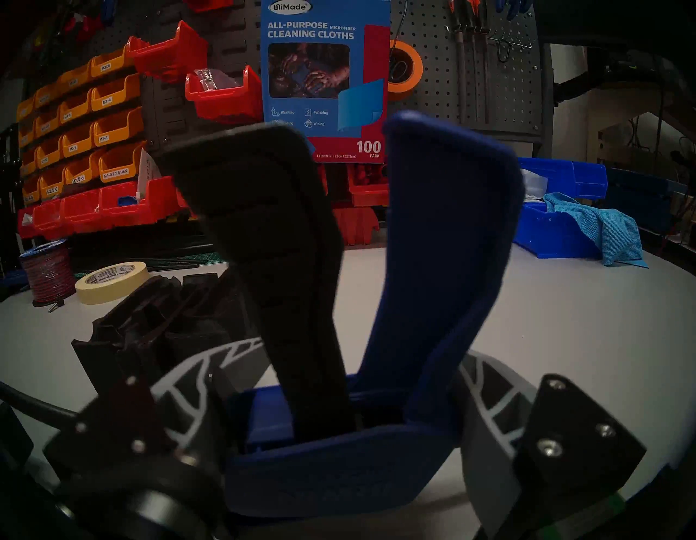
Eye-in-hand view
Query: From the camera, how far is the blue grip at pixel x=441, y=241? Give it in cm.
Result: 5.8 cm
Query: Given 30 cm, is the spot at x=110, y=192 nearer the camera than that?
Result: no
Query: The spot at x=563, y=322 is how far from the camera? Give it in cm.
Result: 23.5 cm
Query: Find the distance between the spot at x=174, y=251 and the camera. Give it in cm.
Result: 50.7 cm
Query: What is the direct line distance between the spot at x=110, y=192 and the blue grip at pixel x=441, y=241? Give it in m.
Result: 0.573 m
